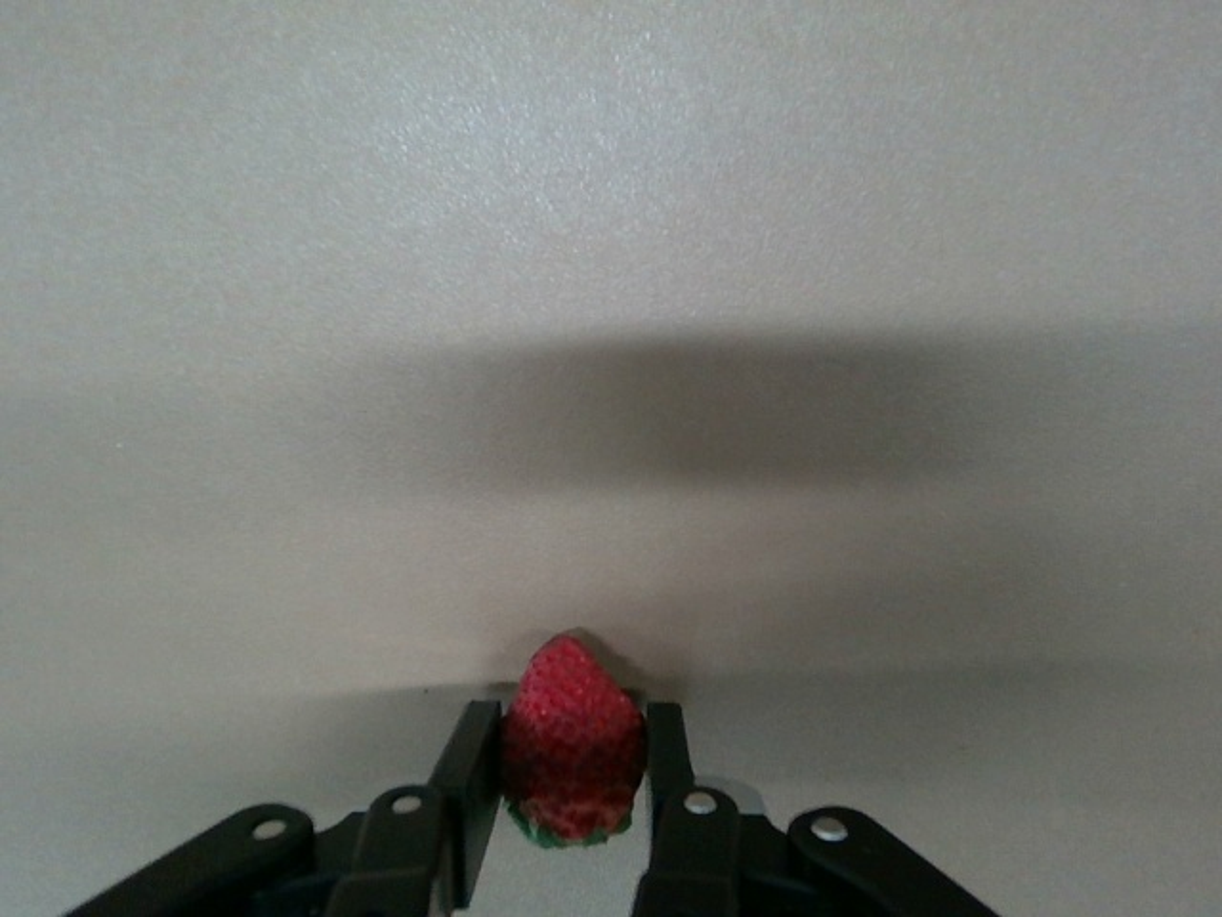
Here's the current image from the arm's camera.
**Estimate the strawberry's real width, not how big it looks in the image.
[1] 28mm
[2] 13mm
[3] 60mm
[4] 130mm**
1

